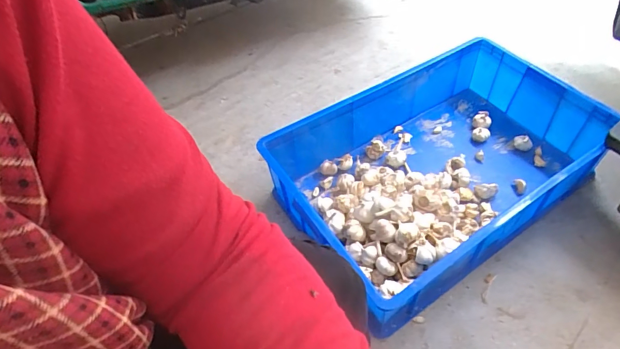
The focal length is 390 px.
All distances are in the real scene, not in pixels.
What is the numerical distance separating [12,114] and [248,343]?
171mm

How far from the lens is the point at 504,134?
0.971 m

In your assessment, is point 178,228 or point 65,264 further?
point 178,228

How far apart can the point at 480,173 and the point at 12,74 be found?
962mm

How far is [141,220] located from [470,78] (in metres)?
1.044

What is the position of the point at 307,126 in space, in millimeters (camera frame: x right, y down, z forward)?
(-2, -109, 880)

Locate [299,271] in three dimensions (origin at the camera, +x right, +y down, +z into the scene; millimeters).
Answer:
(-6, 68, 277)

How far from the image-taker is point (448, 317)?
0.729 meters

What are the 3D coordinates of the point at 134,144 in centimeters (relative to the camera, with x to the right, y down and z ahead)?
(-8.9, -1.6, 20.8)

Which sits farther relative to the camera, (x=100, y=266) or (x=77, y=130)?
(x=100, y=266)

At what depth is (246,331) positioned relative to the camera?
250 millimetres

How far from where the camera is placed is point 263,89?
116.2 centimetres

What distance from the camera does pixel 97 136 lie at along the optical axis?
19.1 centimetres

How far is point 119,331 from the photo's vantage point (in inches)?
8.62

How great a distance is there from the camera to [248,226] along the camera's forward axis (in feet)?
0.949

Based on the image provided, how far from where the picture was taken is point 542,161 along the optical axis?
907 mm

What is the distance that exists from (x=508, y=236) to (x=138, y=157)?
30.66 inches

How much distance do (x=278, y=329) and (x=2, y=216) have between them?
0.154 m

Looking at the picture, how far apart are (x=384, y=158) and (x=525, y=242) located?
0.368 m

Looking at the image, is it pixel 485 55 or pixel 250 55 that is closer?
pixel 485 55

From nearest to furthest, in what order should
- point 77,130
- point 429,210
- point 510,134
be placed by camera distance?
point 77,130, point 429,210, point 510,134

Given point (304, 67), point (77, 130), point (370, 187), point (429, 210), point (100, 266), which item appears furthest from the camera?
point (304, 67)

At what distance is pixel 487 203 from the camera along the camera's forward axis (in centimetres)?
85.1
